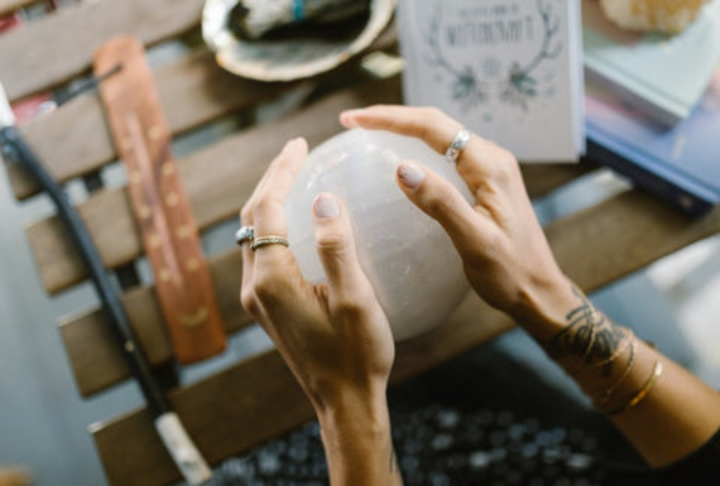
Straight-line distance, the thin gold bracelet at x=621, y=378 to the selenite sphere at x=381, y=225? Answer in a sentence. The estimated distance from the selenite sphere at x=381, y=225 to the thin gold bracelet at x=621, y=378 is 21.7 cm.
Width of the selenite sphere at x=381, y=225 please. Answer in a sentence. The selenite sphere at x=381, y=225 is approximately 13.9 cm in width.
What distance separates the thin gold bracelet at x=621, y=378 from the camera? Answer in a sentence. Looking through the camera, the thin gold bracelet at x=621, y=378 is about 67.6 cm away.
